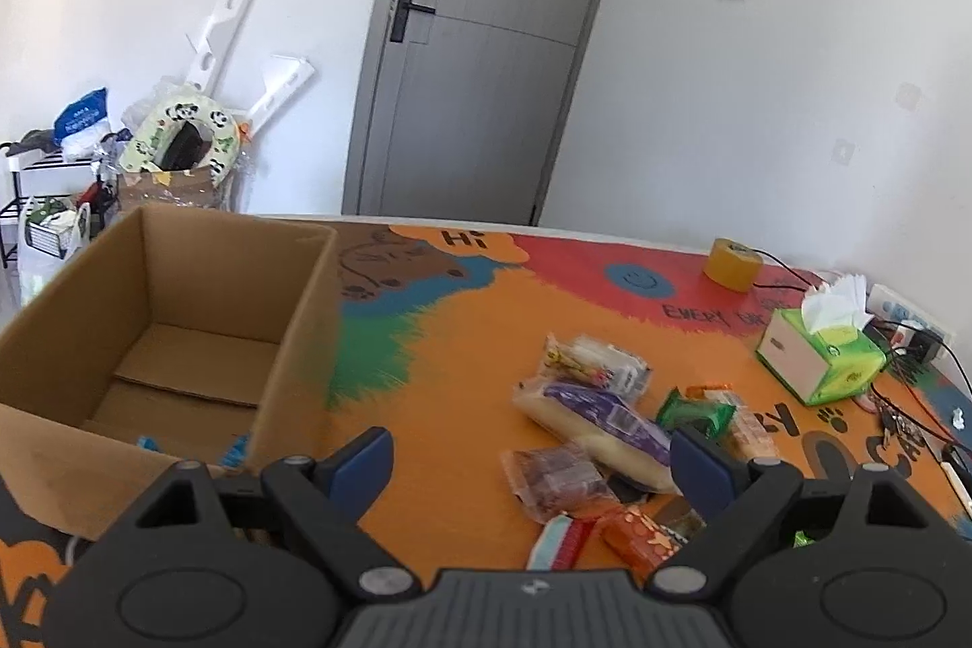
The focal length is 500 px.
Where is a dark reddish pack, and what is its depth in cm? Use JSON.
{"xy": [558, 473], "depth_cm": 27.6}
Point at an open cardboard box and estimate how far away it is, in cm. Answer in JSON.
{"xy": [295, 336], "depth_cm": 20.2}
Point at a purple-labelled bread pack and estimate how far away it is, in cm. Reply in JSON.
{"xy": [593, 425], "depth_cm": 32.0}
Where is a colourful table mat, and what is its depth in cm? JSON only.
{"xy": [456, 377], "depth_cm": 36.4}
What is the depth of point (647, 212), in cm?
151.0
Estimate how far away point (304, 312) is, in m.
0.220
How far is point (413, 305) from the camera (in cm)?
43.3
